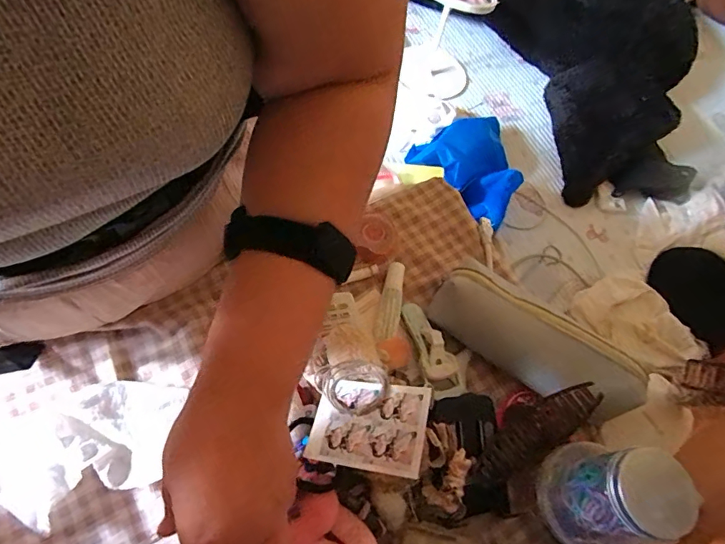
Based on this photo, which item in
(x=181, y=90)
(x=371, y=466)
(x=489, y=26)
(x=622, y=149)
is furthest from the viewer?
(x=489, y=26)

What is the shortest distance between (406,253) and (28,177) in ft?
1.248

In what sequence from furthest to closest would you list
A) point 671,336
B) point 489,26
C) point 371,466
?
point 489,26
point 671,336
point 371,466

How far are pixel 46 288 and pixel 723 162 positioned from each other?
1321 mm

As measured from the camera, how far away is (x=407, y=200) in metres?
0.557

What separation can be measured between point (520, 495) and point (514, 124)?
88.3 centimetres

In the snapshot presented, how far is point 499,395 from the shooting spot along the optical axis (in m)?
0.469

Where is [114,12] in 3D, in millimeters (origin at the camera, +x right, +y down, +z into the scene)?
(-89, -93, 171)

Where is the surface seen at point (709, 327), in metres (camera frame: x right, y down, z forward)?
(0.684, 0.109, 0.937)

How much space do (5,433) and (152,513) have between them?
140 millimetres

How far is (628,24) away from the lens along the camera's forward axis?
1.131 metres

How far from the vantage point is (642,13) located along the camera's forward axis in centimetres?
114.0

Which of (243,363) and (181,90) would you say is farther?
(243,363)

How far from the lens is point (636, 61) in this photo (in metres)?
1.107

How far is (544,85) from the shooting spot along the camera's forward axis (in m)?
1.124

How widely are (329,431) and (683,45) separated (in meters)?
1.282

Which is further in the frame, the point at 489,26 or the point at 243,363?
the point at 489,26

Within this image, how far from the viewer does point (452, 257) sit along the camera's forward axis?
532 millimetres

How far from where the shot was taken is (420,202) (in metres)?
0.558

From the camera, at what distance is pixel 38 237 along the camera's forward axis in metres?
0.252

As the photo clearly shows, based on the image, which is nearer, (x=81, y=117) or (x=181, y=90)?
(x=81, y=117)

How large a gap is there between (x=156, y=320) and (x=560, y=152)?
91.8cm

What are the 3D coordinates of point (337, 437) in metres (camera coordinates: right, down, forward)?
(-0.019, 0.123, 0.354)
